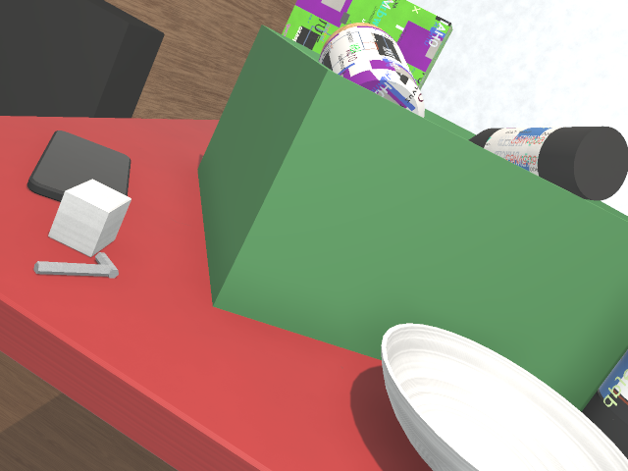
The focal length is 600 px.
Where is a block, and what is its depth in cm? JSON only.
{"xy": [89, 217], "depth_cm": 37.3}
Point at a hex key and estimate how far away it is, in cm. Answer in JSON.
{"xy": [78, 268], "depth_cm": 35.3}
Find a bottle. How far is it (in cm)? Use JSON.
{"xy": [564, 156], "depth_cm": 48.3}
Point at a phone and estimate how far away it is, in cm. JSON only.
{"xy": [78, 166], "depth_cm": 48.7}
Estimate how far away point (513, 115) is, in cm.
305.4
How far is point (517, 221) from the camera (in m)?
0.42
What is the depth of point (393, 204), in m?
0.40
